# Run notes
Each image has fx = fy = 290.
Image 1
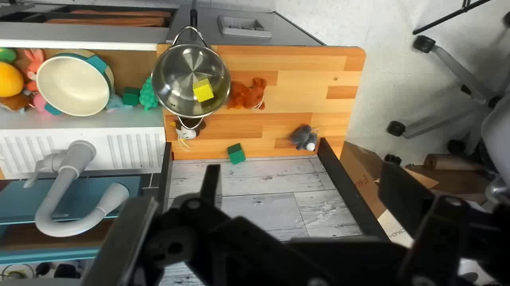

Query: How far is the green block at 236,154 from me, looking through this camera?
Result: 63.8cm
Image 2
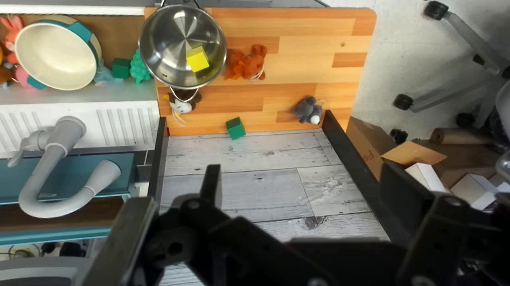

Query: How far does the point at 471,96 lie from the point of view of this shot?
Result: 137.6cm
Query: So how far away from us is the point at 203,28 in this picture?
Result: 48.5cm
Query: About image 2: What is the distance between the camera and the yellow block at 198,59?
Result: 49.3cm
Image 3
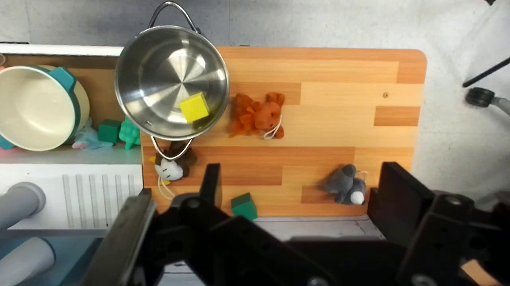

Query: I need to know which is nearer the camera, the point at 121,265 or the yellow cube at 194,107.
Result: the point at 121,265
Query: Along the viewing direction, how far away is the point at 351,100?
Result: 41.8cm
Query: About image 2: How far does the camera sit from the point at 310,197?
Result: 49.6cm
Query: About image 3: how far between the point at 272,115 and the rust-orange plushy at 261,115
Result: 1.7cm
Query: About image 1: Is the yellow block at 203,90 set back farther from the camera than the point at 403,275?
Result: yes
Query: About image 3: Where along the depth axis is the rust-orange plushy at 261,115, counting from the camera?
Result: 39.3cm
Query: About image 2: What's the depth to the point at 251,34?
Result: 50.8cm
